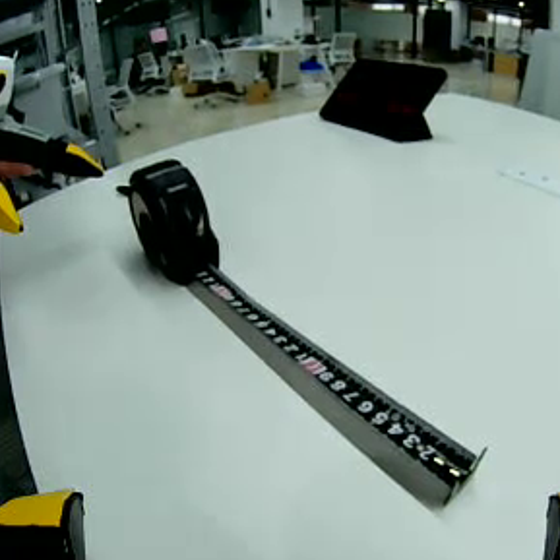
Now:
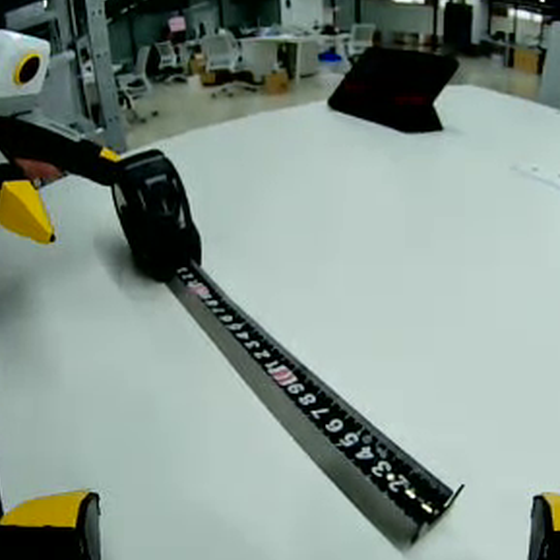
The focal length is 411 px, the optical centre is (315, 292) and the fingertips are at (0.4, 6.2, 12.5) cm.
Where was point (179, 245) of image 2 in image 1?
[198, 250]
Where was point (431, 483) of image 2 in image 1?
[456, 451]
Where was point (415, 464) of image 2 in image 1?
[441, 435]
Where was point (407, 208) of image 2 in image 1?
[406, 212]
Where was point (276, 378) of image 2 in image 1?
[307, 369]
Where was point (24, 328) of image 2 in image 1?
[45, 331]
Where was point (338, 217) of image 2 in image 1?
[343, 222]
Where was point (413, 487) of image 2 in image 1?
[441, 455]
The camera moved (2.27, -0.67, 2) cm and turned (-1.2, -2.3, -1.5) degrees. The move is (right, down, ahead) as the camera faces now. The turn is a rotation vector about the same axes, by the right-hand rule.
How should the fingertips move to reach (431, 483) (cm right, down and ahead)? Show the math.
In image 1: (456, 451)
Lens distortion: too large to triangulate
Depth by eye ≈ 15.2 cm
Right of the camera ≈ 4.8 cm
Down from the camera ≈ 7.9 cm
From the fingertips = (right, down, depth) - fingertips = (4.8, 7.9, 15.2) - (0.4, 6.2, 12.5) = (4.4, 1.7, 2.7) cm
Between the fingers? no
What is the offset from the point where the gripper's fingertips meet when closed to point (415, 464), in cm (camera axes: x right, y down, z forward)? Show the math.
In image 1: (441, 435)
Lens distortion: large, but it mostly cancels out here
Corrected for the turn = (441, 435) rotated by (1.2, 2.3, 1.5) degrees = (455, 431)
Shift in x = 455 - 415 = 40 px
Pixels from centre = 455 - 315 = 140 px
Depth = (focal length × move right - pixels from centre × move ahead) / shift = (411 × 2.27 - 140 × 2) / 40 = (932.97 - 280) / 40 = 652.97 / 40 = 16.3 cm
Right of the camera ≈ 4.3 cm
Down from the camera ≈ 7.4 cm
From the fingertips = (right, down, depth) - fingertips = (4.3, 7.4, 16.3) - (0.4, 6.2, 12.5) = (3.9, 1.2, 3.8) cm
Between the fingers? no
